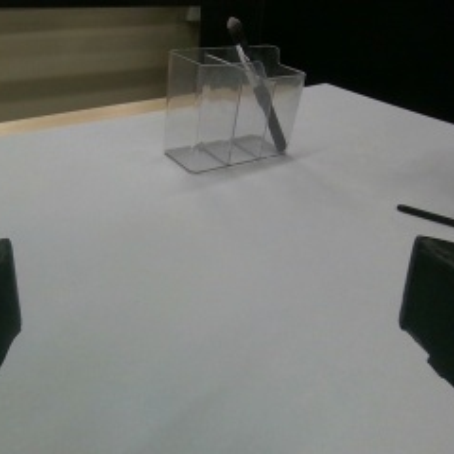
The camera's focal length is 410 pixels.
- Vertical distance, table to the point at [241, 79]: 8.6 centimeters
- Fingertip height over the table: 10.8 centimeters
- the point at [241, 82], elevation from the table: 8.3 centimeters
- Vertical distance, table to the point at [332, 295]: 0.0 centimeters
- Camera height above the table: 17.8 centimeters
